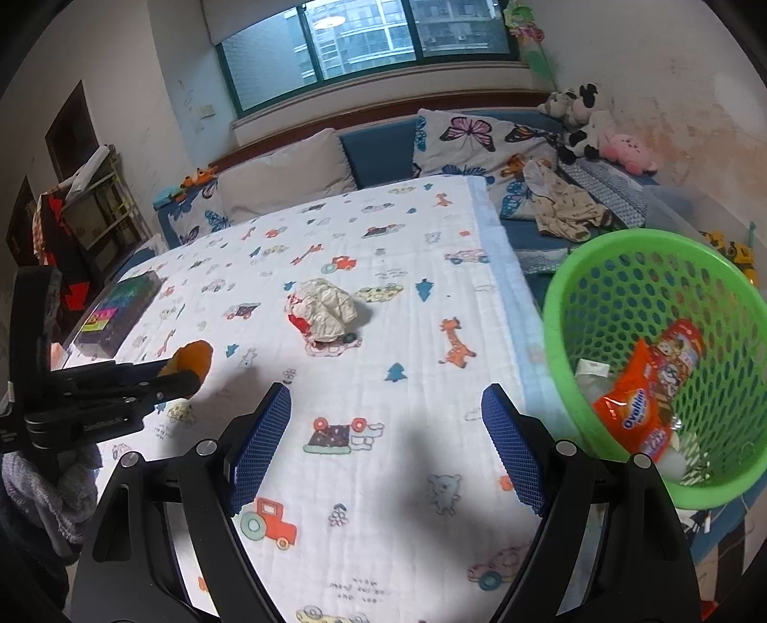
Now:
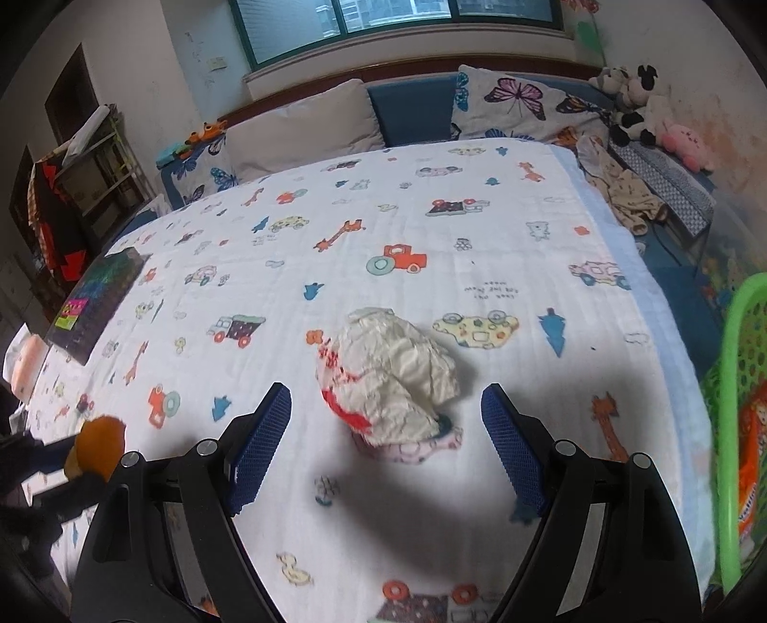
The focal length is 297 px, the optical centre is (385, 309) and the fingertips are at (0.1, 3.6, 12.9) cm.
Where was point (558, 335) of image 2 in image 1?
[426, 291]
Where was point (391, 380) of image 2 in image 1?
[317, 301]
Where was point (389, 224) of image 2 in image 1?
[338, 245]
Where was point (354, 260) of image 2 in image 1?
[314, 267]
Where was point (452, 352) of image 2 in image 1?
[361, 305]
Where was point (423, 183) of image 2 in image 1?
[365, 217]
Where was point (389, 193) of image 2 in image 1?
[341, 226]
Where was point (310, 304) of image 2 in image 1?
[288, 292]
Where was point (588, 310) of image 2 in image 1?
[451, 277]
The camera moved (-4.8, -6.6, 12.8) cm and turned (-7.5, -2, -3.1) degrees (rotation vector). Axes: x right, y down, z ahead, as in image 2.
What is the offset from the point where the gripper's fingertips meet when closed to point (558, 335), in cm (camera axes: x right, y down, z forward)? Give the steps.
Match in image 1: (426, 291)
Lens distortion: too large to triangulate
Estimated depth ≈ 14.9 cm
Right of the camera ≈ 9.9 cm
Down from the camera ≈ 1.5 cm
From the fingertips = (right, down, depth) − fingertips = (9.9, 1.5, 14.9) − (0.1, 3.6, 12.9) = (9.8, -2.1, 2.0) cm
Between the fingers? no
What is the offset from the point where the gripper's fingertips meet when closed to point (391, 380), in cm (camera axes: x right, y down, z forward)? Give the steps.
Match in image 1: (317, 301)
Lens distortion: small
With the camera's turn undone = (317, 301) rotated by (7.5, 2, 3.1) degrees = (329, 259)
Shift in y = 259 − 380 = -121 px
Pixels from centre = 259 − 309 = -50 px
Depth = (focal length × move down − pixels from centre × move ahead) ÷ shift = (297 × (-6.6) − (-50) × 12.8) ÷ (-121) = (-1960.2 − (-640)) ÷ (-121) = -1320.2 ÷ (-121) = 10.9 cm
Right of the camera = (x − centre x) × depth ÷ focal length = (391 − 385) × 10.9 ÷ 297 = 0.2 cm
Down from the camera = (y − centre y) × depth ÷ focal length = (380 − 309) × 10.9 ÷ 297 = 2.6 cm
From the fingertips = (right, down, depth) − fingertips = (0.2, 2.6, 10.9) − (0.1, 3.6, 12.9) = (0.1, -1.0, -2.0) cm
Between the fingers? maybe
